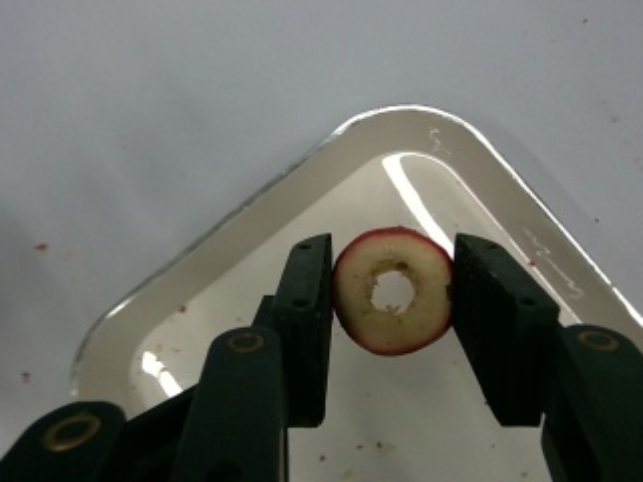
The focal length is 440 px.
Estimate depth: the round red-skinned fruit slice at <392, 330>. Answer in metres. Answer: ~0.080 m.
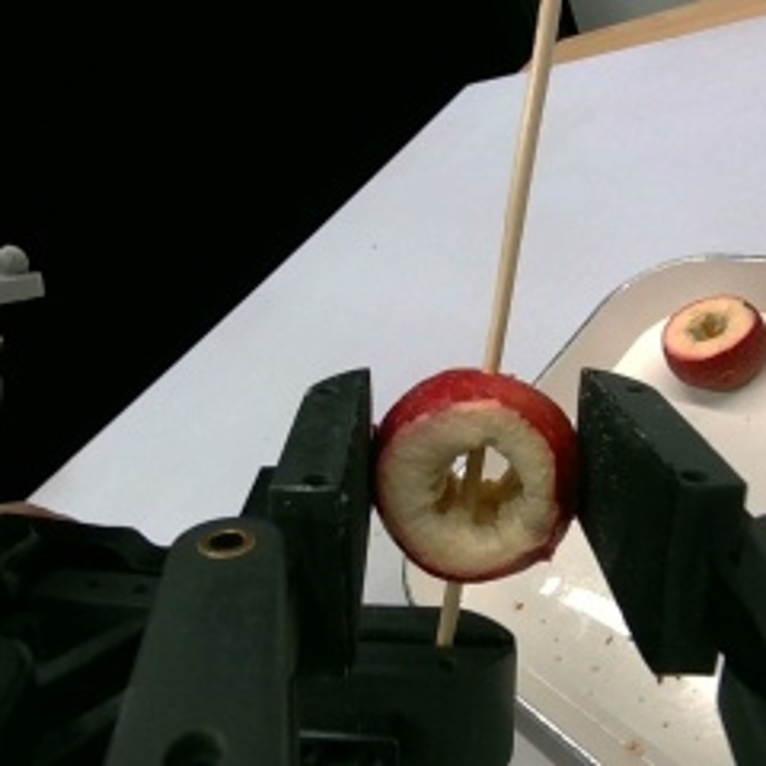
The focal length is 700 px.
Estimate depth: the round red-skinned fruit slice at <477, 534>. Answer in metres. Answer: ~0.081 m.
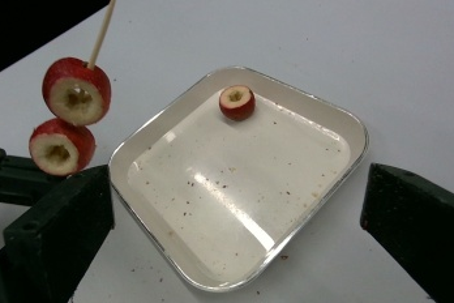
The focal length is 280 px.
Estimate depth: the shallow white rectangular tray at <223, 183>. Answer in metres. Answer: ~0.204 m.
